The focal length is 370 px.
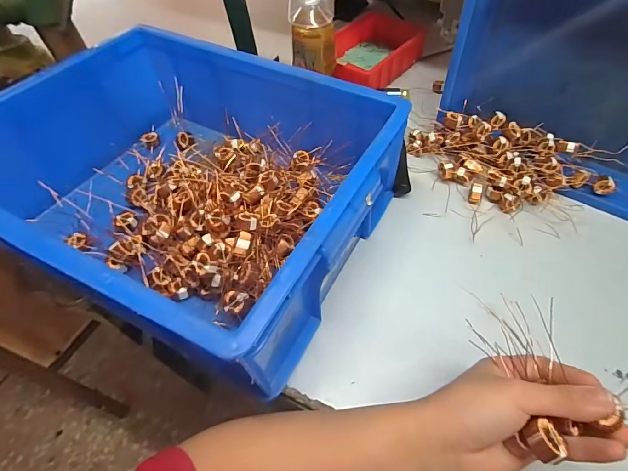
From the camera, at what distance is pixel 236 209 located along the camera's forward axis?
1.397ft

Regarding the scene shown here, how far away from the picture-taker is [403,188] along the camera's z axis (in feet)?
1.565

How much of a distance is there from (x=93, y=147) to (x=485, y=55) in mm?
566

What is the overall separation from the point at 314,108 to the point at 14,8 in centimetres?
39.4

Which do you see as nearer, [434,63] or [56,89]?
[56,89]

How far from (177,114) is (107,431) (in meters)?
0.897

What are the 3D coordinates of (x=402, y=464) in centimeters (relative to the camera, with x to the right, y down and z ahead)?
(5.9, 14.9, 24.9)

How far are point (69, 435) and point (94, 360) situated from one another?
0.589 feet

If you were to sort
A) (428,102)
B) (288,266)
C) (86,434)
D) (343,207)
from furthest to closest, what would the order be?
1. (86,434)
2. (428,102)
3. (343,207)
4. (288,266)

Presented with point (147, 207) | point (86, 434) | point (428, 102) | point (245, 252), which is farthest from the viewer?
point (86, 434)

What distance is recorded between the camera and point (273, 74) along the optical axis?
44.5cm

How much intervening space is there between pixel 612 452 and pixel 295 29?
0.556 m

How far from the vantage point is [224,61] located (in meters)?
0.464

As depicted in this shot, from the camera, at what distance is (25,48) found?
2.361 feet

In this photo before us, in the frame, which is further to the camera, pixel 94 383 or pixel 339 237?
pixel 94 383

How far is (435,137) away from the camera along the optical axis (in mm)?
502

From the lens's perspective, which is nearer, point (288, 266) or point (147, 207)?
point (288, 266)

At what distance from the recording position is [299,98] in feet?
1.474

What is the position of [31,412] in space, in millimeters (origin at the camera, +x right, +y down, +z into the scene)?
(-714, 445, 1074)

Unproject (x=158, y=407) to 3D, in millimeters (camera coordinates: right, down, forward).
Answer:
(-387, 431, 1028)

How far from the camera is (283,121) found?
0.484m

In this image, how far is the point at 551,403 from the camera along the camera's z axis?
0.226 m

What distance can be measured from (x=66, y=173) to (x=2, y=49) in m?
0.403
